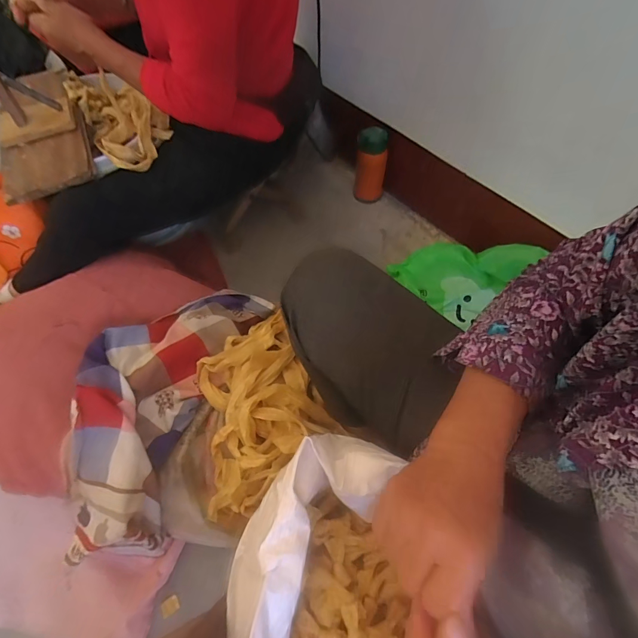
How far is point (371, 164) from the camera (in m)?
0.947
